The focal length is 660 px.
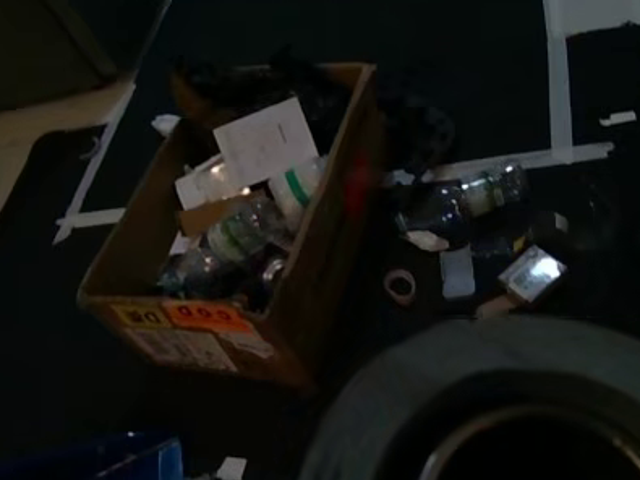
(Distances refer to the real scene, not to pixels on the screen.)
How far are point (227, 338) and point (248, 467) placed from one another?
0.153 m

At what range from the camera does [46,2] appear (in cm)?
123.3

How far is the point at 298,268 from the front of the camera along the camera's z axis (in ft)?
2.344

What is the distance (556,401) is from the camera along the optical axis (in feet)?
0.279

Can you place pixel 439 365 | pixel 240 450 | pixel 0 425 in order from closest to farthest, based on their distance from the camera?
pixel 439 365 < pixel 240 450 < pixel 0 425

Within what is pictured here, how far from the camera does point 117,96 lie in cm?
134.6

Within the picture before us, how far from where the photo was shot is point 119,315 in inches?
30.75

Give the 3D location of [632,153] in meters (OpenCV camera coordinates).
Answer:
(0.406, -0.113, 0.828)

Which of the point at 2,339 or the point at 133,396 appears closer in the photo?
the point at 133,396

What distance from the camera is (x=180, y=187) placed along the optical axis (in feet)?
2.959

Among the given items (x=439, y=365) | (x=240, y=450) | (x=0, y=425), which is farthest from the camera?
(x=0, y=425)

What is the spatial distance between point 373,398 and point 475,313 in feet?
2.298

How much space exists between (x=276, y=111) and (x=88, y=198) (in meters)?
0.470

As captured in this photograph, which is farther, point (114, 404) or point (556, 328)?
point (114, 404)

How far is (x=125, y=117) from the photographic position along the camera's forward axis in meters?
1.286

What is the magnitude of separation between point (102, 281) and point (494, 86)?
623 mm

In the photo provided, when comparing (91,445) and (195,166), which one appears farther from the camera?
(195,166)

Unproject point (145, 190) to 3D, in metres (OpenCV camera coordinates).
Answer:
(-0.222, -0.061, 0.870)

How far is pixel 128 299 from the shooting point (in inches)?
29.64

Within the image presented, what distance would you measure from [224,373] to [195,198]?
0.757 ft

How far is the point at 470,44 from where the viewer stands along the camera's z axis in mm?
1072

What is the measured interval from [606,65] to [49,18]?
96.7 cm

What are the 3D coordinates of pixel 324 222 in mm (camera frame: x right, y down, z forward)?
(7, -18, 765)
